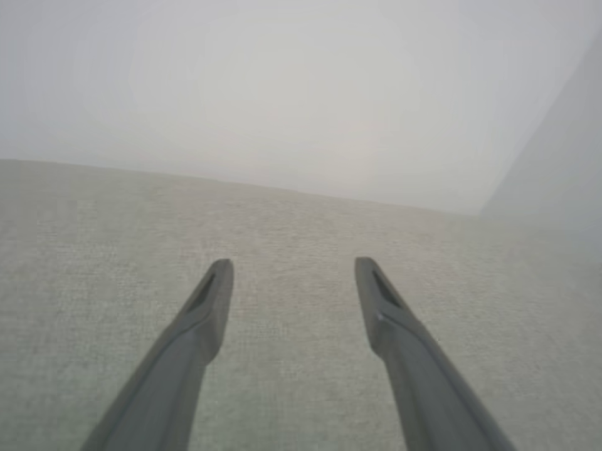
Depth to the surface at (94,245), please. 228 millimeters or so.
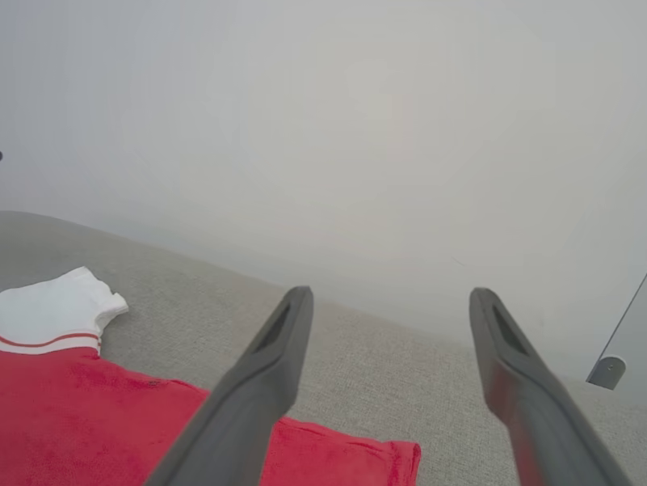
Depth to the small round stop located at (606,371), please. 575 millimeters or so.
